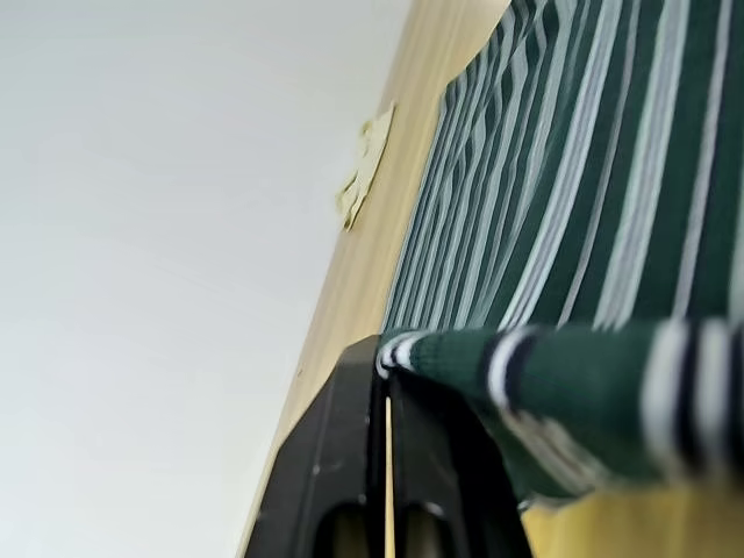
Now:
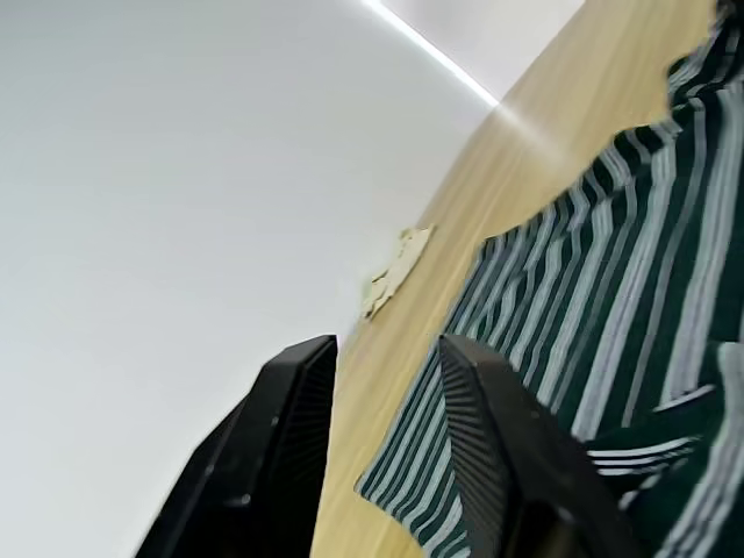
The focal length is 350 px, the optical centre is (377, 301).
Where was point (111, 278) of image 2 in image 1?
[76, 238]
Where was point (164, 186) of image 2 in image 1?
[95, 126]
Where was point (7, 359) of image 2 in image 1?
[6, 340]
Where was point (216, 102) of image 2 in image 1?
[121, 14]
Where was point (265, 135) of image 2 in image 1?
[186, 41]
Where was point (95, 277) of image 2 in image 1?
[60, 240]
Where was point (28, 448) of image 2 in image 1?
[58, 415]
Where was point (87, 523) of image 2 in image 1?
[139, 465]
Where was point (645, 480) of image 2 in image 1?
moved
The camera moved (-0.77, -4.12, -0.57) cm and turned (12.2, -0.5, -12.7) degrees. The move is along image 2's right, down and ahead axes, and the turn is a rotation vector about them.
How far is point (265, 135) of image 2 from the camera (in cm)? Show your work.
In image 1: (186, 41)
Lens distortion: small
Without the rotation = (186, 41) rotated by (-12.2, 0.5, 12.7) degrees = (260, 113)
Parallax in y = 113 - 135 = -22 px
Pixels from centre = 113 - 301 = -188 px
Depth = (focal length * move down - pixels from centre * move ahead) / parallax = (350 * (-4.12) - (-188) * (-0.57)) / (-22) = (-1442 - 107.16) / (-22) = -1549.16 / (-22) = 70.4 cm
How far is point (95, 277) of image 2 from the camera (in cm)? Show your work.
In image 1: (60, 240)
Lens distortion: small
Without the rotation = (60, 240) rotated by (-12.2, 0.5, 12.7) degrees = (88, 250)
Parallax in y = 250 - 277 = -27 px
Pixels from centre = 250 - 301 = -51 px
Depth = (focal length * move down - pixels from centre * move ahead) / parallax = (350 * (-4.12) - (-51) * (-0.57)) / (-27) = (-1442 - 29.07) / (-27) = -1471.07 / (-27) = 54.5 cm
